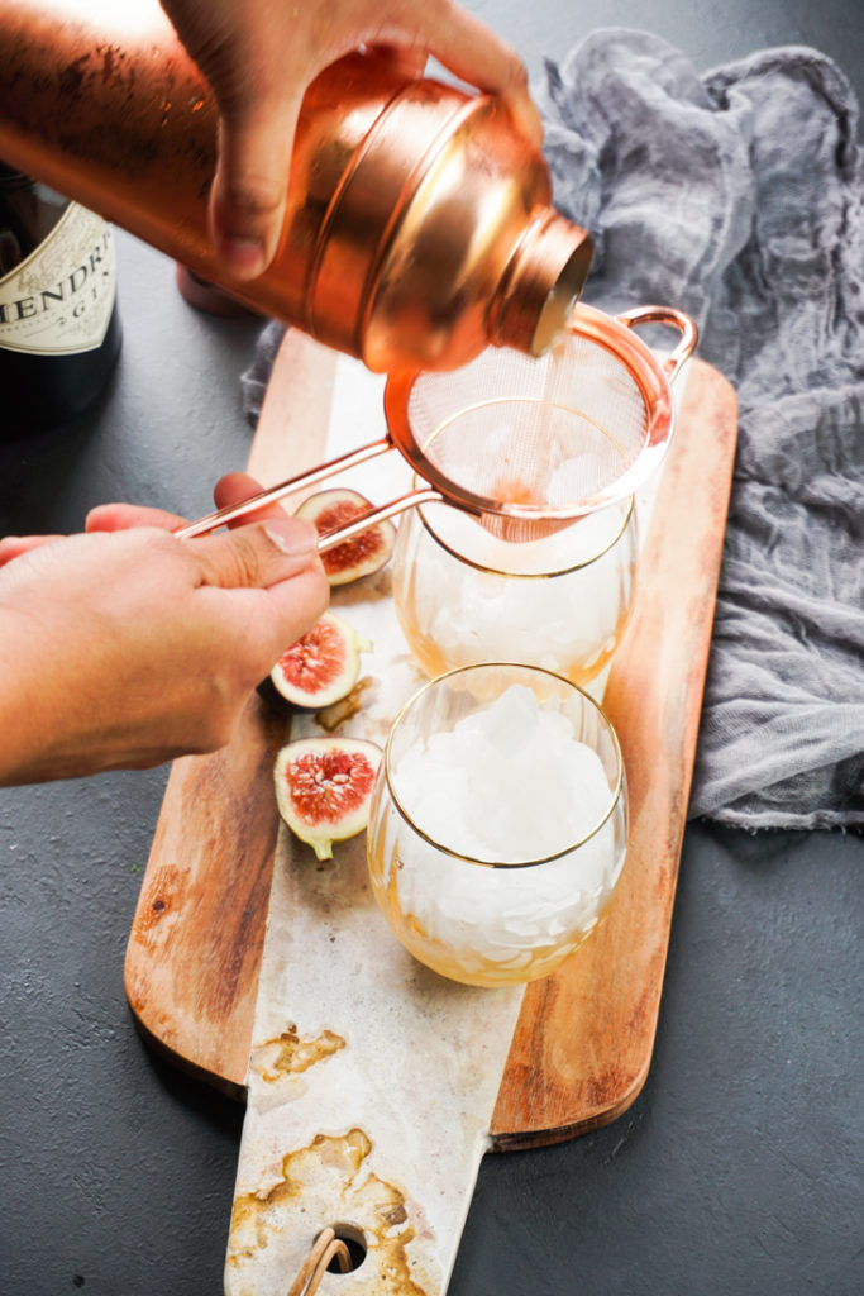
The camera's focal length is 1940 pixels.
1. Give me the range from the camera to the strainer mesh screen @ column 533, row 424. (in cm) Return JSON.
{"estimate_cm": 74}
2. Give the depth of the strainer copper handle @ column 313, row 481 relative to the camera. (in cm) Return JSON.
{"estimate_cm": 66}
3. Let me know the depth of the stemless wine glass @ column 496, row 822. (in cm) Return JSON.
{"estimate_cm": 64}
4. Could you estimate how far the wooden serving board @ column 655, row 741 is from the camera in cm? Return JSON.
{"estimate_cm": 74}
5. Distance of the fine mesh strainer @ column 520, row 429 from the lens in cm? Return JSON.
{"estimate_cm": 74}
6. How far is the halved fig @ column 327, row 789 from me, looking through this camera in cm? Return JSON.
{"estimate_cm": 70}
7. Is pixel column 686, row 281 nearer the camera than pixel column 377, row 1100, or is it the reverse? Return JSON.
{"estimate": "pixel column 377, row 1100"}
8. what depth is pixel column 47, row 876 at
(in cm) Return JSON.
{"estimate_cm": 75}
